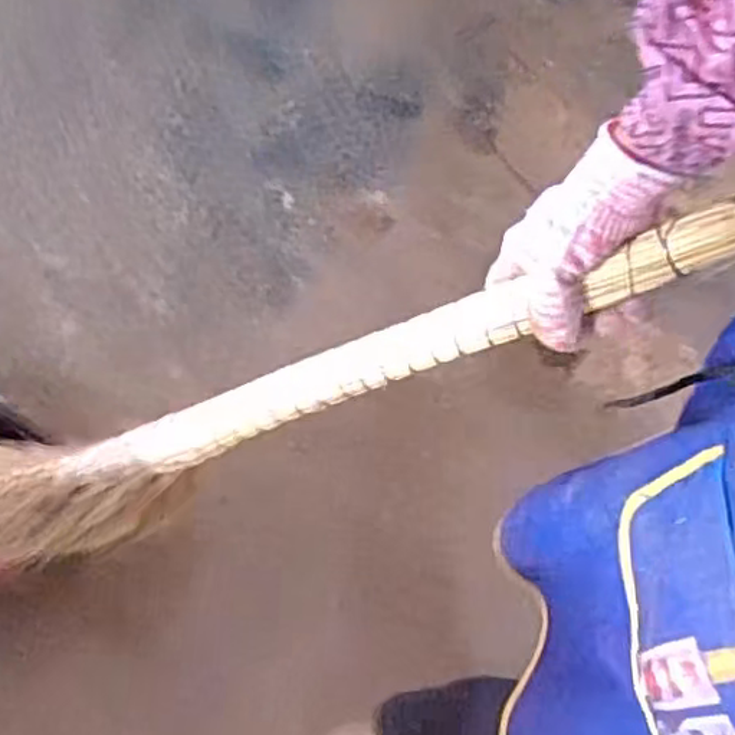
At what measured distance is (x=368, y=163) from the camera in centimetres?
149.2

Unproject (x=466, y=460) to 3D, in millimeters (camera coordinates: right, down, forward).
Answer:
(137, 129, 1218)

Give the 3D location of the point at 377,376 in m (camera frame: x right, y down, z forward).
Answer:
(0.006, 0.005, 0.608)

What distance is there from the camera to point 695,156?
0.47 metres

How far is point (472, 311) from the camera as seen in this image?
572mm

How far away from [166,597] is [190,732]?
172 millimetres

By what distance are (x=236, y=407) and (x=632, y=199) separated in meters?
0.33

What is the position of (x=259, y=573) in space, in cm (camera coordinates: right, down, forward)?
(-15.2, 28.5, 119.3)

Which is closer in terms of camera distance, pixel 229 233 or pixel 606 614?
pixel 606 614

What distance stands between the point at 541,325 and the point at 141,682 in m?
0.85

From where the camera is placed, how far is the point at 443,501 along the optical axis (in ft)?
4.03

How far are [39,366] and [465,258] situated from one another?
0.71 m

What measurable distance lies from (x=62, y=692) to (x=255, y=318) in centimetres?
60.4

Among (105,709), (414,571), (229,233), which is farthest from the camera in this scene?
(229,233)

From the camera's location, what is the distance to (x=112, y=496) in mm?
747

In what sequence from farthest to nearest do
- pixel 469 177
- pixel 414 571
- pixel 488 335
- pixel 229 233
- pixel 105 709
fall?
pixel 469 177 > pixel 229 233 > pixel 414 571 > pixel 105 709 > pixel 488 335

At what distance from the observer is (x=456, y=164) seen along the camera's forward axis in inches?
60.73

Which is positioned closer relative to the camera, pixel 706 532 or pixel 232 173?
pixel 706 532

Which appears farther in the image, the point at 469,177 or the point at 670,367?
the point at 469,177

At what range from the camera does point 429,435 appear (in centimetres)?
120.1

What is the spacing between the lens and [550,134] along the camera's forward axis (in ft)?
5.17

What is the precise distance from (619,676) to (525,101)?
3.896ft

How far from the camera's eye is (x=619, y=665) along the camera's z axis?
634mm
